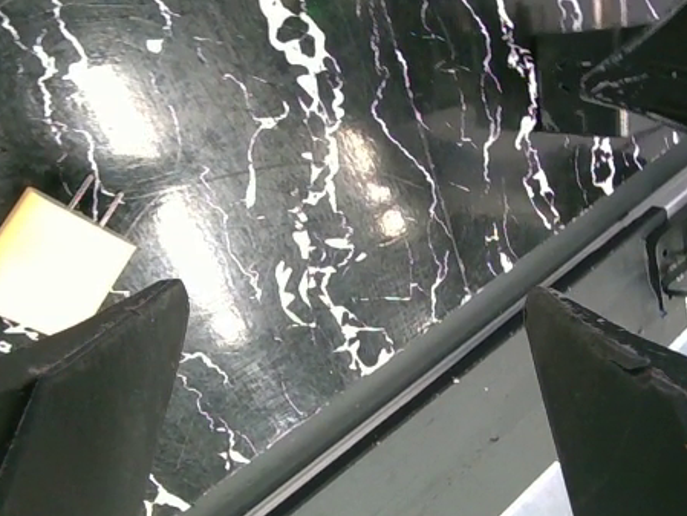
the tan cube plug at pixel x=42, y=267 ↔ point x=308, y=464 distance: 18.8 centimeters
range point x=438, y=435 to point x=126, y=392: 28.6 centimeters
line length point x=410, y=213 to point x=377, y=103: 6.3 centimeters
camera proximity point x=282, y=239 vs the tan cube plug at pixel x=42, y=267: The tan cube plug at pixel x=42, y=267
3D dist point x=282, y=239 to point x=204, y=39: 9.7 centimeters
